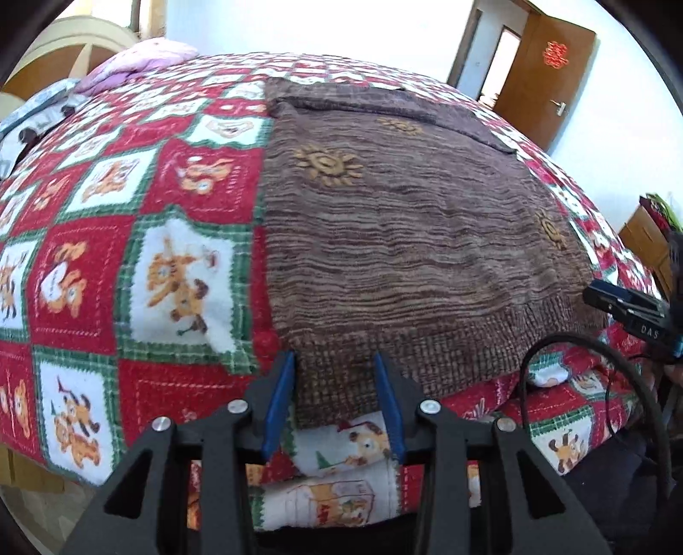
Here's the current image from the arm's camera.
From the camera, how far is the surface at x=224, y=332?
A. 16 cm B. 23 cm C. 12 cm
C. 12 cm
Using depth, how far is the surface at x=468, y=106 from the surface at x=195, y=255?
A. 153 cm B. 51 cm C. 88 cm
C. 88 cm
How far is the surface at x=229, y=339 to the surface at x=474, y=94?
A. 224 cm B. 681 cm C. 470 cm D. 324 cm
C. 470 cm
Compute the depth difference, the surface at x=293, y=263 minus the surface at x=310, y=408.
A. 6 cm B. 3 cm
B. 3 cm
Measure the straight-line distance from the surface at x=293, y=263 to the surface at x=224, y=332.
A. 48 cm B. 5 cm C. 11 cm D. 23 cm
B. 5 cm
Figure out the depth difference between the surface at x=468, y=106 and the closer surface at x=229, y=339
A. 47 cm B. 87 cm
A. 47 cm
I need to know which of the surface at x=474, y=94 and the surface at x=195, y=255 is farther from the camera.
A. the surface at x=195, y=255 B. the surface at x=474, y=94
B. the surface at x=474, y=94
